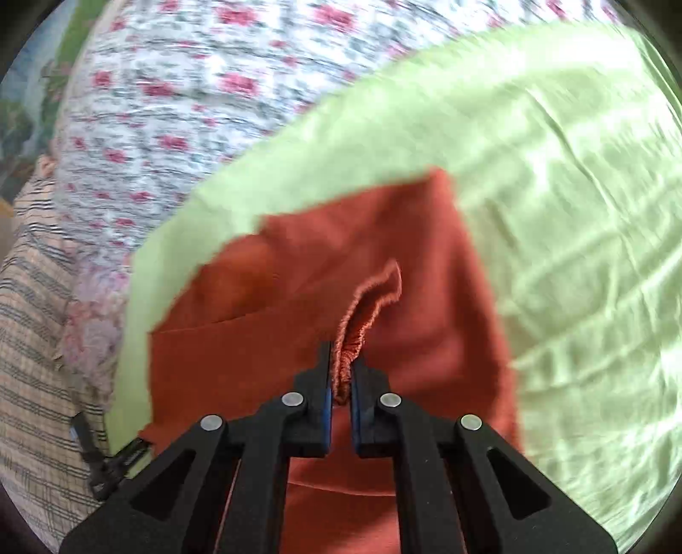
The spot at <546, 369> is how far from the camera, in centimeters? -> The camera is 10.5 centimeters from the spot at <546, 369>.
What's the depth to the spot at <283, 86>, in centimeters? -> Maybe 25.6 centimeters.
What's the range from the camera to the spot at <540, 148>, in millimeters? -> That's 134 millimeters.
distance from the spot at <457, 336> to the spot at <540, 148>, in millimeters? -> 155 millimeters or so.
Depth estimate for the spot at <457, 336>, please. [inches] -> Close to 5.4 inches.
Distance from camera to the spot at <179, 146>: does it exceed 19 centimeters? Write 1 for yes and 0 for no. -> 1
